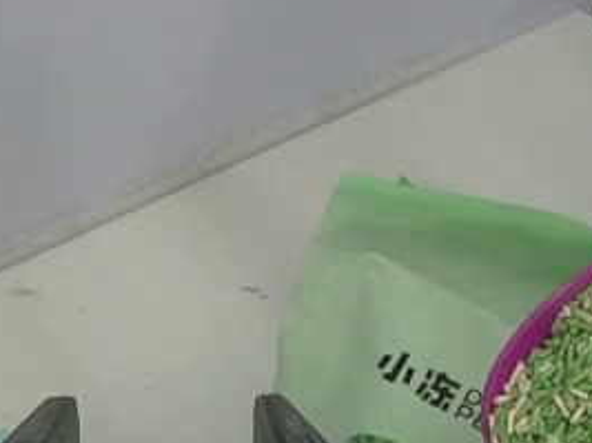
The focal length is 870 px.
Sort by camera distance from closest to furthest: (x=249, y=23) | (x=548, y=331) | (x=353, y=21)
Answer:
(x=548, y=331)
(x=249, y=23)
(x=353, y=21)

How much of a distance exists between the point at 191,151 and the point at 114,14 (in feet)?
0.539

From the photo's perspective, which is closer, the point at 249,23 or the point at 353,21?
the point at 249,23

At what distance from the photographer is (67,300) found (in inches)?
27.34

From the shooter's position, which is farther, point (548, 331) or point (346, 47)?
point (346, 47)

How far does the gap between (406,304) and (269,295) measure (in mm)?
360

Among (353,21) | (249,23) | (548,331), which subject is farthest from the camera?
(353,21)

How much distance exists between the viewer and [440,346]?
344 millimetres

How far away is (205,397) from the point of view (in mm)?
627

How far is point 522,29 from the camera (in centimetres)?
94.8

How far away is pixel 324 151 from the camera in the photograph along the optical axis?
0.820m

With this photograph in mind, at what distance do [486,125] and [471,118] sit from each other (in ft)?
0.052

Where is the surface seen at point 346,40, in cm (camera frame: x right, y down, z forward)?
(4.3, -16.1, 81.2)

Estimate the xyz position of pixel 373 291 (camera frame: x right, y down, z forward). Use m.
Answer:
(0.029, 0.028, 0.346)

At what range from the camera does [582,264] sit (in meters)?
0.322

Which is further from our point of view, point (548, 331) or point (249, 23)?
point (249, 23)

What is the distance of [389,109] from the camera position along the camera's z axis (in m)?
0.861

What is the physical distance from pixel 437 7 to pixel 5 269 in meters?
0.468

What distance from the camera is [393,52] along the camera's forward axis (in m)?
0.857

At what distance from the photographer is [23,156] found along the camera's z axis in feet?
2.210

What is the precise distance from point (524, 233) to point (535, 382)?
0.112m

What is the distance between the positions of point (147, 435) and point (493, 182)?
37.9cm

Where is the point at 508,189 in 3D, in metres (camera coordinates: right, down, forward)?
(0.180, -0.026, 0.781)
